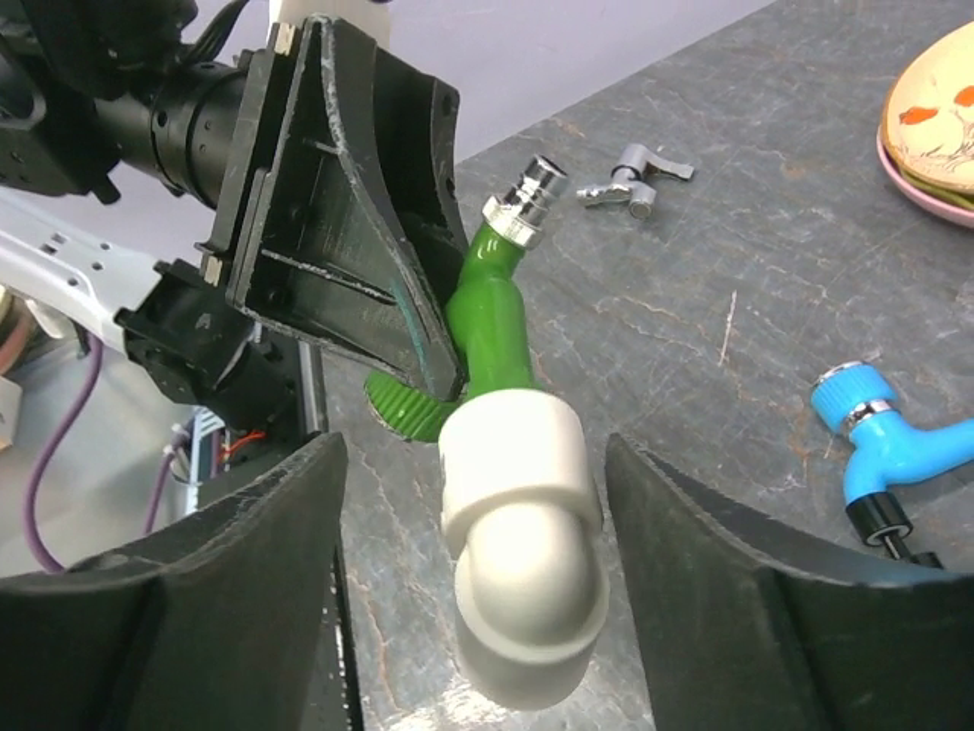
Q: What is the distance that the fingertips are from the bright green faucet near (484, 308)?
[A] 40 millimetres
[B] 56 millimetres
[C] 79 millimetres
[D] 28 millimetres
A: B
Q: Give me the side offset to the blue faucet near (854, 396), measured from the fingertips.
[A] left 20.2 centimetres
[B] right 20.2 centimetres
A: B
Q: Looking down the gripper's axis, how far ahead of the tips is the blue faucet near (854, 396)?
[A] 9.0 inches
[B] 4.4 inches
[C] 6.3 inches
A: B
